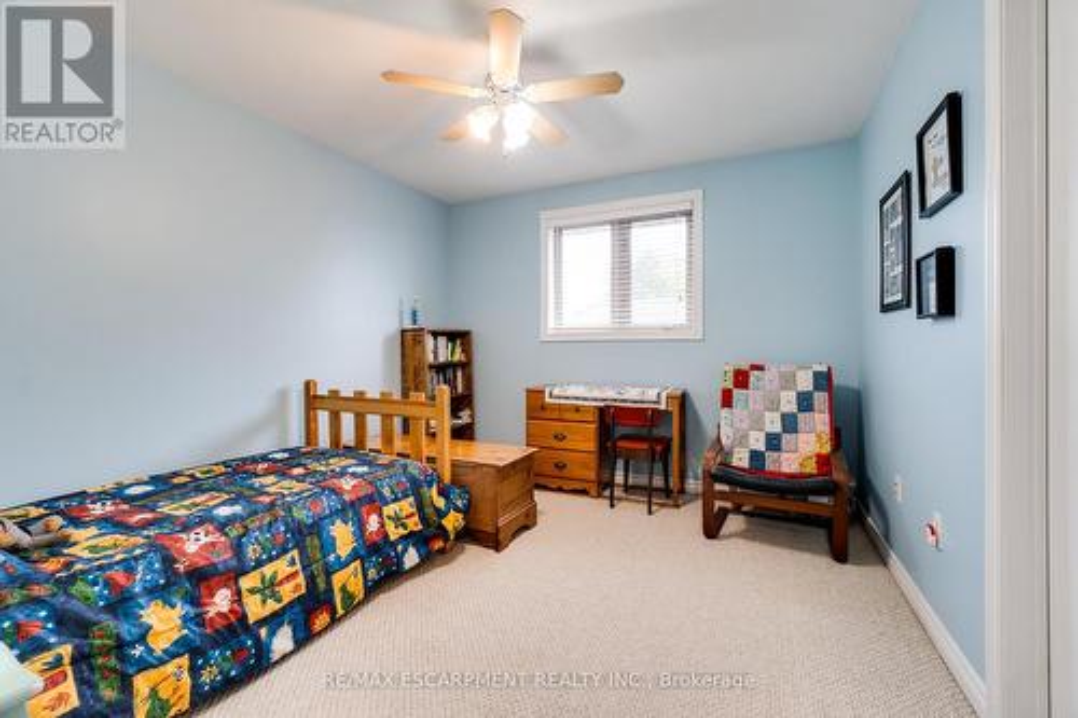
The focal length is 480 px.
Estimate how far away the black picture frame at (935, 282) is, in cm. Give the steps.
Endpoints: (937, 247), (937, 319)
True span ≈ 24.6 cm
Span in the image = 319 - 247 = 72 px
Depth = focal length · true span / span in the image = 480 · 24.6 / 72 = 164.0 cm
